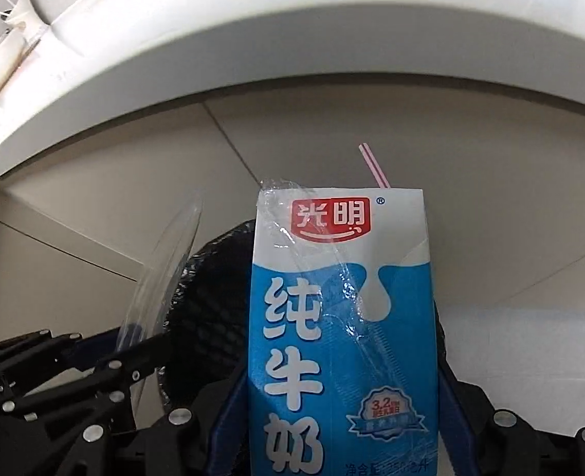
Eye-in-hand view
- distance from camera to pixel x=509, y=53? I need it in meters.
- 0.091 m
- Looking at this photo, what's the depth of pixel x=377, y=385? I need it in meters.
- 0.086 m
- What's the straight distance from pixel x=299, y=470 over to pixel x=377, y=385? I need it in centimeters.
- 3.7 cm
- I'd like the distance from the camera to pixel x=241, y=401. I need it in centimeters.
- 8.7 cm
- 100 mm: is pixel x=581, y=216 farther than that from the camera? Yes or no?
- yes
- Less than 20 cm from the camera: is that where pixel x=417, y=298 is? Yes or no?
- yes
